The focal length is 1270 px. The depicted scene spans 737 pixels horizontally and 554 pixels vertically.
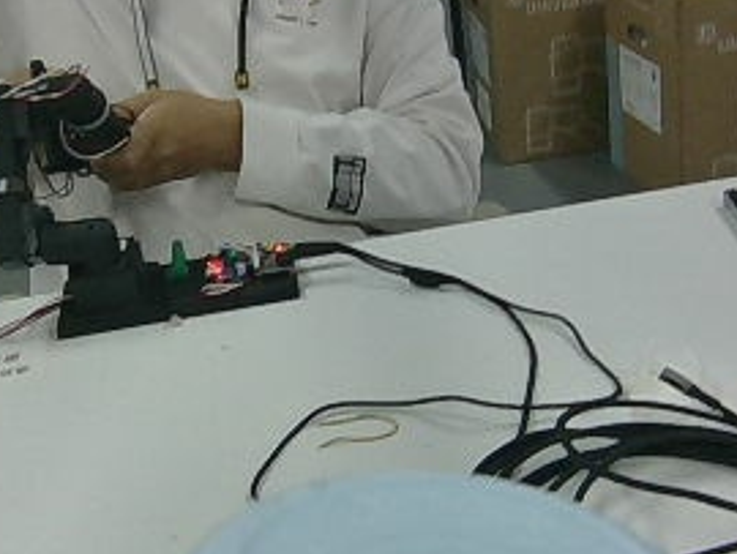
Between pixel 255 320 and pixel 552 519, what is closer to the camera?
pixel 552 519

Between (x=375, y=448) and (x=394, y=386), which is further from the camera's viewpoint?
(x=394, y=386)

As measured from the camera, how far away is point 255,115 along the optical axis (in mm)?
1251

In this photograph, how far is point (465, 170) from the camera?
4.498 feet

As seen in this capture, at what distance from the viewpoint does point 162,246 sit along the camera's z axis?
124.3 cm

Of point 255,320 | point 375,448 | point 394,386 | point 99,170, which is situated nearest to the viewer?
point 375,448

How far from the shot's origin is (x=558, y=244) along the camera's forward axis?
104.4cm

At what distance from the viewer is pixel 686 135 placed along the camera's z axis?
2.591 meters

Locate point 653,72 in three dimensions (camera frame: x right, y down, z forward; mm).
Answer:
(588, -423, 2648)

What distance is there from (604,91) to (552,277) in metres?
2.063

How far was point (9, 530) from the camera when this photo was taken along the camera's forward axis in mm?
787

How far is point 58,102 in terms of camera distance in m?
1.018

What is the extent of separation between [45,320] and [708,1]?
1.809m

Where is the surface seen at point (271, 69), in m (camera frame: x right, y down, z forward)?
(-0.101, -0.217, 1.323)

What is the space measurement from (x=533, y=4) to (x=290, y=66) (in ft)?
5.434

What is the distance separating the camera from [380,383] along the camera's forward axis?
2.909ft

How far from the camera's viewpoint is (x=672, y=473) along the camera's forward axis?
75.7cm

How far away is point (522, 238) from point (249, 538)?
0.941 metres

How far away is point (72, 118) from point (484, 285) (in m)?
0.365

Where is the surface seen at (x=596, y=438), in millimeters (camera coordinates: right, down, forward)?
(140, 99, 788)

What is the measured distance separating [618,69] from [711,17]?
342 mm

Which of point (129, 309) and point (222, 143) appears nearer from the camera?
point (129, 309)

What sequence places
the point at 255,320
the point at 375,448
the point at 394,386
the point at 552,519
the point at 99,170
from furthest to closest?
the point at 99,170, the point at 255,320, the point at 394,386, the point at 375,448, the point at 552,519
